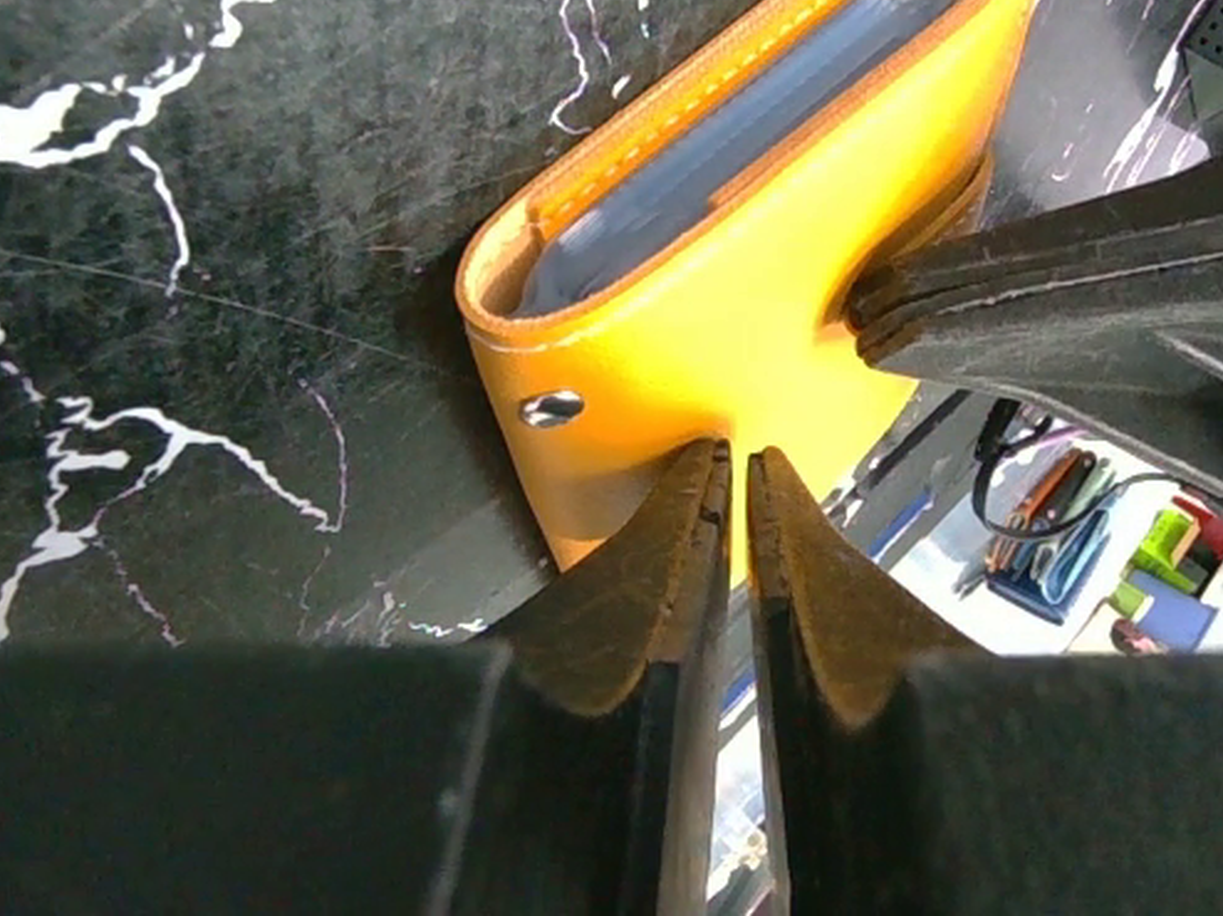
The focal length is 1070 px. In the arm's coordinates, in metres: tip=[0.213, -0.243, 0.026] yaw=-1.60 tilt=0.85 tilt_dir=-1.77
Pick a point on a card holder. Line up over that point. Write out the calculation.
Card holder: pixel (691, 347)
Going straight down, the gripper lands at: (642, 387)
Error right in the picture ≈ -0.005 m (measured in the arm's xy plane; from this camera angle, the point appears right of the landing spot)
Error up in the picture ≈ 0.034 m
Picture right, in the arm's axes = (cos(yaw), sin(yaw)) = (cos(-1.60), sin(-1.60)) = (-0.029, -1.000)
Picture up, in the arm's axes = (-sin(yaw), cos(yaw)) = (1.000, -0.029)
Move = error right · picture right + error up · picture up = -0.005 · (-0.029, -1.000) + 0.034 · (1.000, -0.029) = (0.034, 0.004) m
Goal = tip + move = (0.213, -0.243) + (0.034, 0.004) = (0.247, -0.239) m
Distance to move = √(0.034² + 0.004²) = 0.034 m
Lined up already (within 0.02 m)? 0.034 ≥ 0.02, so no
